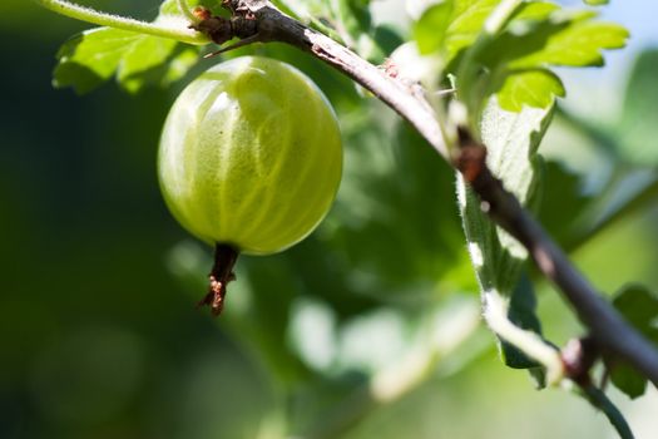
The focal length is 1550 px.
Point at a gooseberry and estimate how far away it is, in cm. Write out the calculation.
Position in the image: (251, 157)
Edge pixels: (213, 307), (266, 59)
Size in the image = sqrt((266 - 213)**2 + (307 - 59)**2) = 254 px
Actual size ~ 2.4 cm
Distance = focal length * actual size / size in the image = 1550 * 2.4 / 254 = 14.6 cm
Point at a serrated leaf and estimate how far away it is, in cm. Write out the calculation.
Position in the image: (483, 231)
Edge pixels: (505, 359), (508, 113)
Size in the image = sqrt((508 - 505)**2 + (359 - 113)**2) = 246 px
Actual size ~ 2.3 cm
Distance = focal length * actual size / size in the image = 1550 * 2.3 / 246 = 14.5 cm
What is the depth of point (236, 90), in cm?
14.9
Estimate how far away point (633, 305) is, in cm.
15.6
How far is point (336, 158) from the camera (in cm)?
15.1
